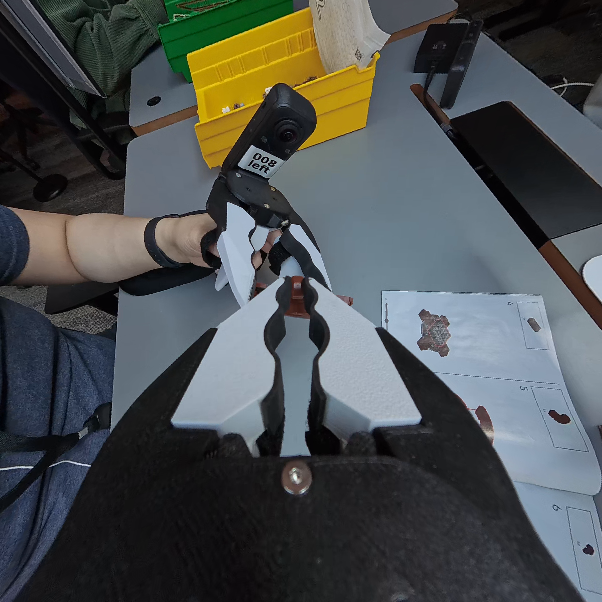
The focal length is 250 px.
Input: Find which of the point at (8, 535) and the table at pixel (407, 202) lies farther from the camera.
Output: The table at pixel (407, 202) is deeper.
Input: Can you tell how far the instruction booklet at pixel (482, 374) is from the camera? A rough figure will do.
Output: Roughly 0.27 m.
Input: Looking at this photo, what's the depth of the point at (406, 88)? A rough figure will do.
Output: It's roughly 0.47 m from the lens.
Input: How far is the point at (421, 260) from where the picture was taken? A rough figure will do.
Output: Estimated at 0.34 m.
Input: does the point at (314, 322) sit closer to the lens than the point at (484, 334) does
Yes or no?
Output: Yes
